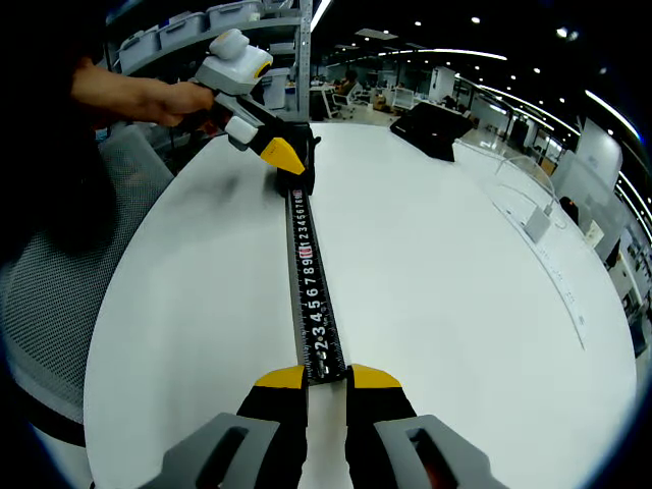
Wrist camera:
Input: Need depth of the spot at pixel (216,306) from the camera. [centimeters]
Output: 15.3 cm
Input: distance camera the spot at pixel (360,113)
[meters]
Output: 3.689 m
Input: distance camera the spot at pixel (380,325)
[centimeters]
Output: 15.0 cm
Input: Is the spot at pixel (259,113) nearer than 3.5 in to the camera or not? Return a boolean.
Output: False
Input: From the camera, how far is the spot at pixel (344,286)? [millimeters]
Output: 172 mm
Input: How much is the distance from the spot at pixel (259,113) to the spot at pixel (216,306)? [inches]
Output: 8.7 in
